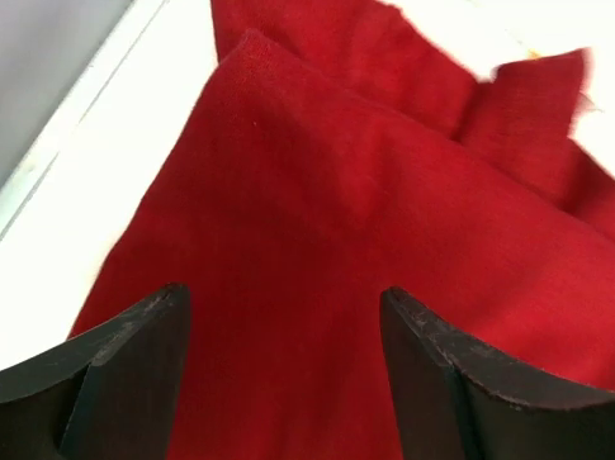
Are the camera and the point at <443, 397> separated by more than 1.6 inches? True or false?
true
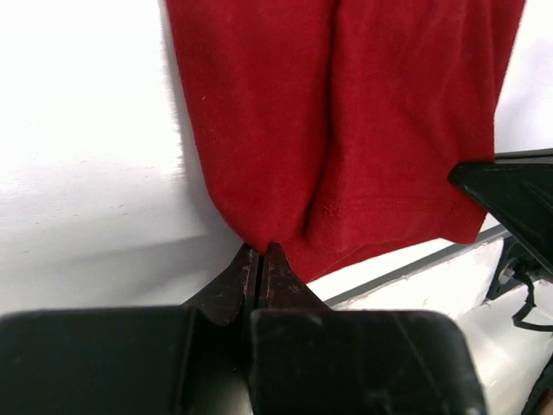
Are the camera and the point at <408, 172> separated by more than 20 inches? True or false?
false
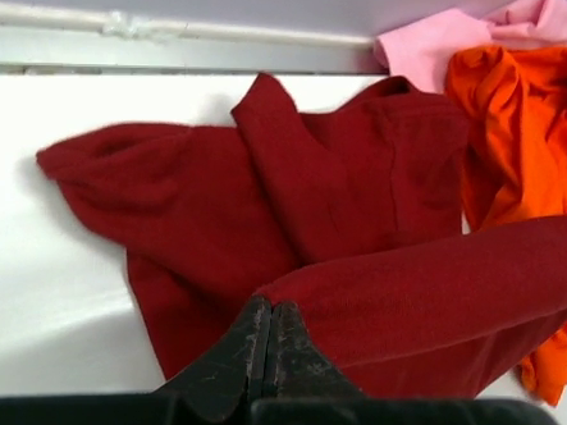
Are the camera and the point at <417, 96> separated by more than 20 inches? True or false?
false
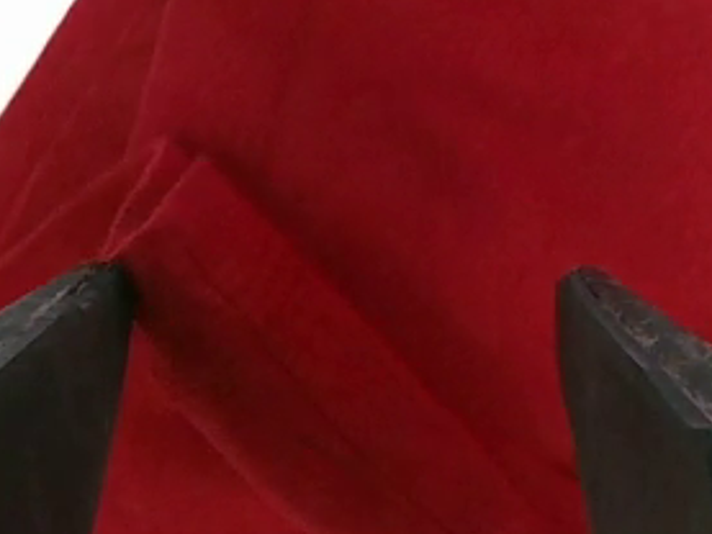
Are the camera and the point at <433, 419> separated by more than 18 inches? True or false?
false
